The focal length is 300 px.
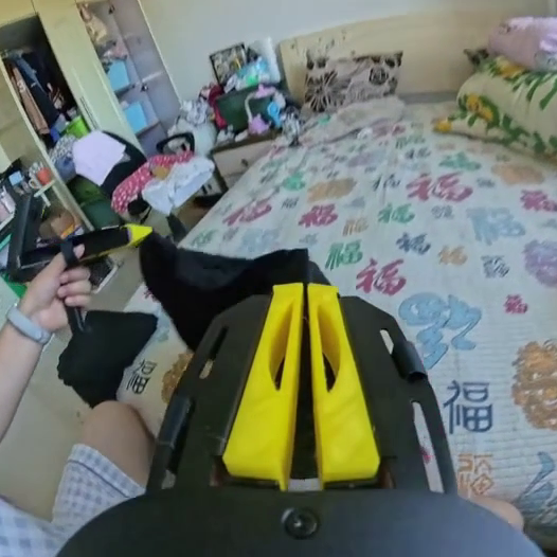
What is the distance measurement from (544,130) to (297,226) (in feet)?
3.200

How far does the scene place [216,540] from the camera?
0.040m

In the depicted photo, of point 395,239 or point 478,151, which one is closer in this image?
point 395,239

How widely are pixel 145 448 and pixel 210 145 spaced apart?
2.268m

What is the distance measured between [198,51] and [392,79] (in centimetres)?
175.0

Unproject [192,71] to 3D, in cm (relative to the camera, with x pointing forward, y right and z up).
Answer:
(238.7, -84.3, 194.1)

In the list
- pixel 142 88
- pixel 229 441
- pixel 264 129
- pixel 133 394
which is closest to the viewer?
pixel 229 441

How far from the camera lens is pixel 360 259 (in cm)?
73.2

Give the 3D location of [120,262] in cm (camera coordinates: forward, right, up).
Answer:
(253.3, -144.9, 16.1)

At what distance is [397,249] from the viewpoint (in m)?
0.712

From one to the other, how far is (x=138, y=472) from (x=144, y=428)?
0.127 metres

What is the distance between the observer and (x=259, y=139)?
6.663 ft

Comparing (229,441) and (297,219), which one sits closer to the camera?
(229,441)

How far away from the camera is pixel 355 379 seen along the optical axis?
75 millimetres

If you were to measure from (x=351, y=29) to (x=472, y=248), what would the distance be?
2.036 metres

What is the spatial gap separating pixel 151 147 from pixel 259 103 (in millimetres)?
1538

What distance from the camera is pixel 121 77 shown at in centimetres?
242.3

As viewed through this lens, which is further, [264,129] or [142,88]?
[142,88]

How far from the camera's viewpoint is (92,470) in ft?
1.251

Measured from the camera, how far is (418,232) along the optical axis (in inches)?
28.89

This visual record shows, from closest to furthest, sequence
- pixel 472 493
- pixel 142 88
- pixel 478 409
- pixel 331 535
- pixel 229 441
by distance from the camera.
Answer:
1. pixel 331 535
2. pixel 229 441
3. pixel 472 493
4. pixel 478 409
5. pixel 142 88

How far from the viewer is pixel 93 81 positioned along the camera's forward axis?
2.070 m

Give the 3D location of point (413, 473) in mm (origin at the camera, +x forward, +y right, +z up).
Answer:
(52, 29, -42)
